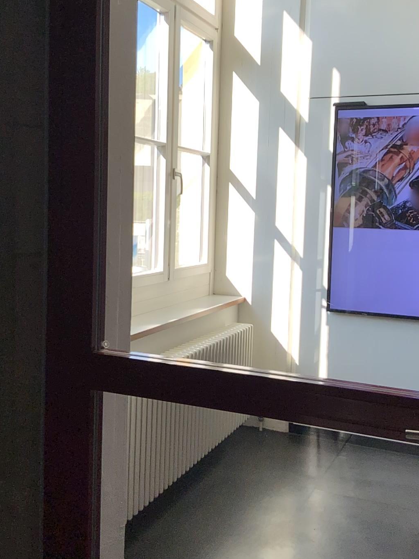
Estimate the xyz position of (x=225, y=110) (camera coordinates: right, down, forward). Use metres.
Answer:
(0.11, -1.10, 4.23)

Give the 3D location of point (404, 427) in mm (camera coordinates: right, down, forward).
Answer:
(378, 287, 1277)

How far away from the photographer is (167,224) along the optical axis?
400cm

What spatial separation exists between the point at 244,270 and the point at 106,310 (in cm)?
238

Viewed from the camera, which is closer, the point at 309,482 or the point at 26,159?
the point at 26,159

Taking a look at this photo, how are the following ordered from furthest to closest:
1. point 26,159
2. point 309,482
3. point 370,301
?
point 370,301
point 309,482
point 26,159

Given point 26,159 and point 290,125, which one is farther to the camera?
point 290,125

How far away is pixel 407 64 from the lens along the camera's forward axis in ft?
12.3

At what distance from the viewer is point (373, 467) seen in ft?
12.3

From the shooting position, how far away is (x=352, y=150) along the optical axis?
392cm

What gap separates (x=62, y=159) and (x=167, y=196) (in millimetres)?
2511

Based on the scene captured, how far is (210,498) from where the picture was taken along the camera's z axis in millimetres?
3328

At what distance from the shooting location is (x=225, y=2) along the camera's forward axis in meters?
4.12

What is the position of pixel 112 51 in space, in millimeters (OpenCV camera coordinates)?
(-303, -708, 2033)

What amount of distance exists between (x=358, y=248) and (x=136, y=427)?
185cm

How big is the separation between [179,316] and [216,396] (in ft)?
7.58

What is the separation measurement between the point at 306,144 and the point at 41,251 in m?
2.74

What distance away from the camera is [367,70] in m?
3.86

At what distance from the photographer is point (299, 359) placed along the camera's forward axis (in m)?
4.18

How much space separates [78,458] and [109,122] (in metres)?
0.98

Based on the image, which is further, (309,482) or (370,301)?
(370,301)

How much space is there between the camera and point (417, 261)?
3802 mm

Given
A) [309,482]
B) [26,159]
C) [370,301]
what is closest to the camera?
[26,159]
